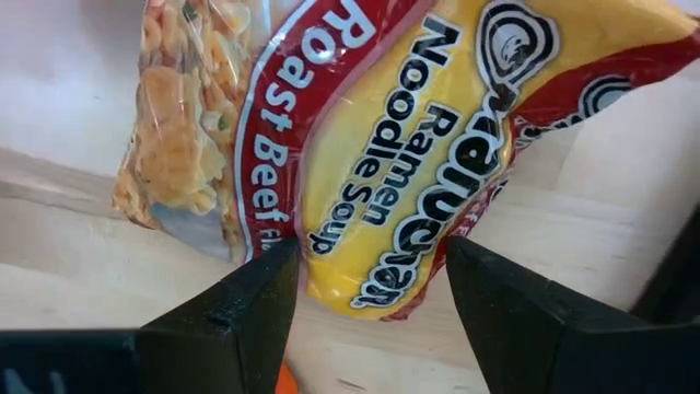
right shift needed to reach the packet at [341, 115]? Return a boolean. false
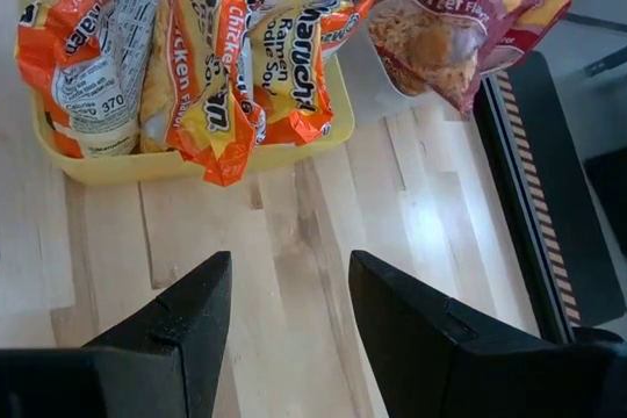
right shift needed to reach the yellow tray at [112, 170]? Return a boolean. false
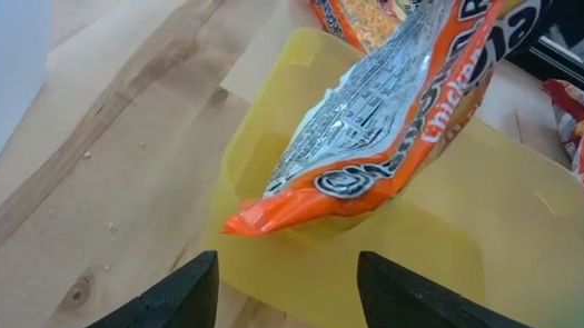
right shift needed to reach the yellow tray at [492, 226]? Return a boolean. true
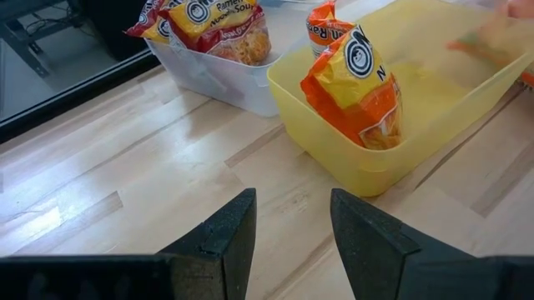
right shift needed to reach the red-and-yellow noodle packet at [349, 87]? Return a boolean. true
